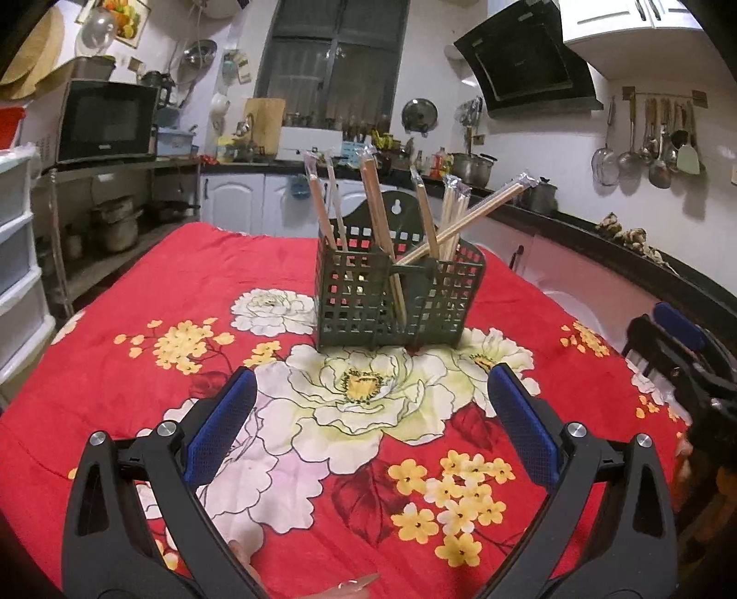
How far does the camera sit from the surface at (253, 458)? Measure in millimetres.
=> 155 millimetres.
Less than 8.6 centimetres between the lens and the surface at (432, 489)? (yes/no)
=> No.
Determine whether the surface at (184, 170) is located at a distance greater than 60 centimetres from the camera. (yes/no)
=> Yes.
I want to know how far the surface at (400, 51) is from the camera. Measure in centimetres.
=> 174.0 centimetres.
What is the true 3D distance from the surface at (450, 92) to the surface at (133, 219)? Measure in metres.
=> 2.426 metres.
